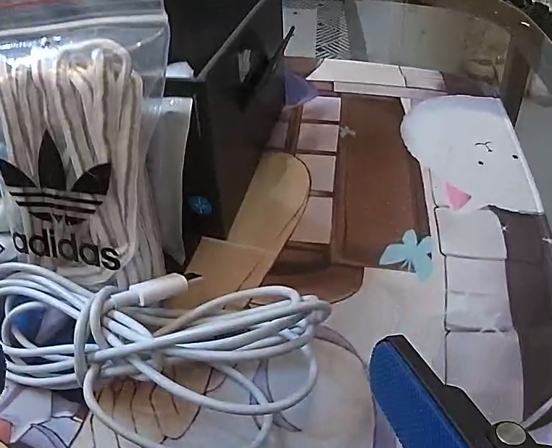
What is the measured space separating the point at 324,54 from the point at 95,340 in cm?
28.0

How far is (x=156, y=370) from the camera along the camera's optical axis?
0.373 ft

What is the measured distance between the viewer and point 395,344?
0.108m

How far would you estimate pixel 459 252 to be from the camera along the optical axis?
182 mm

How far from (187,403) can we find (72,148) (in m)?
0.090

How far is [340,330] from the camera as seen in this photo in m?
0.157

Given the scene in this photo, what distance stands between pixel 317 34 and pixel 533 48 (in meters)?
0.223

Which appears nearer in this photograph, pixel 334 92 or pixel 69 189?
pixel 69 189

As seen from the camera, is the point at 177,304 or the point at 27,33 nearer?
the point at 27,33

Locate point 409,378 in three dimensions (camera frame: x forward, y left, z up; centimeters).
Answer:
(9.4, -3.1, -3.4)

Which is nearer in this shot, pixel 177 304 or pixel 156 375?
pixel 156 375

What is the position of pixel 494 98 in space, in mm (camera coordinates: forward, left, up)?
(276, -156, 84)

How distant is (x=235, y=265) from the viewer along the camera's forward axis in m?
0.178

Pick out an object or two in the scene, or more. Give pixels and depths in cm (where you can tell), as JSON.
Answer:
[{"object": "coiled white cable", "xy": [167, 331]}, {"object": "black box", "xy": [232, 106], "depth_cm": 16.8}]

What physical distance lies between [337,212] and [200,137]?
0.249 feet

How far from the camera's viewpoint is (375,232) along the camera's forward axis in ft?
0.624

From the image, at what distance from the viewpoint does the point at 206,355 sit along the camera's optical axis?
10.9 cm

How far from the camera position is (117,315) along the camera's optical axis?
0.123 meters
